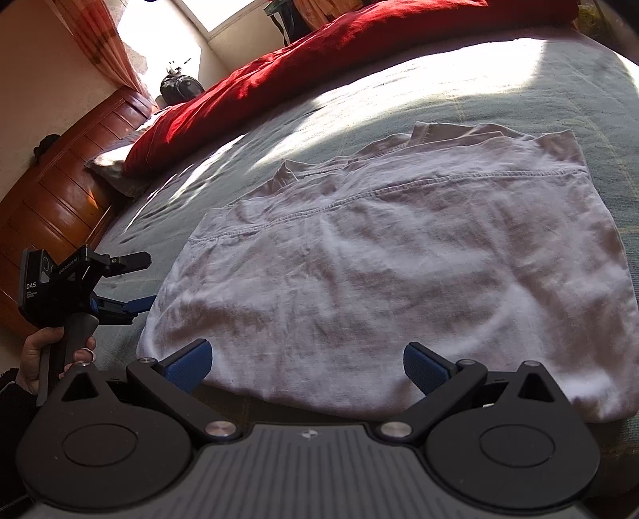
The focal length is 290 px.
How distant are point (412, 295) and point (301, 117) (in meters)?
0.510

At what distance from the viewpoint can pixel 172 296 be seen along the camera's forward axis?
347 millimetres

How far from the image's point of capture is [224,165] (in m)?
0.631

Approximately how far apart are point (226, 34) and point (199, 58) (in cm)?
34.0

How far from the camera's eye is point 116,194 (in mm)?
1258

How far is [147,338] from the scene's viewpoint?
325 mm

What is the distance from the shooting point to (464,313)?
6.19 inches

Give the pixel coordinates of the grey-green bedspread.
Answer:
[538, 80]

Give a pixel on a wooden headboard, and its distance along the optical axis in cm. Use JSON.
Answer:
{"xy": [60, 187], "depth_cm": 100.5}

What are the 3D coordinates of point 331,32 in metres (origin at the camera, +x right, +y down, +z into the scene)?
(0.061, -0.657, 0.611)

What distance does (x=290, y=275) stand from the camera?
249 millimetres

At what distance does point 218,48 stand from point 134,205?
205.5cm

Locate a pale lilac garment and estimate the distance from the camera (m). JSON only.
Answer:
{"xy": [391, 272], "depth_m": 0.195}

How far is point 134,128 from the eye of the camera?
4.481 feet

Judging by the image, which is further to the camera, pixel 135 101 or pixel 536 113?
pixel 135 101

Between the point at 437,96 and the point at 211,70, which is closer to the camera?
the point at 437,96

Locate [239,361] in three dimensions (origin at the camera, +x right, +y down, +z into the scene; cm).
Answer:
(-5.6, 6.9, 22.7)

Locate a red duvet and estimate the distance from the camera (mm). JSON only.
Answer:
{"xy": [319, 52], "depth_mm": 615}

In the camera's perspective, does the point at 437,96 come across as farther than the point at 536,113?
Yes

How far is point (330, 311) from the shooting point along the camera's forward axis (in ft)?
0.674

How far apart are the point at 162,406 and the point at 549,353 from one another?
17.5 cm
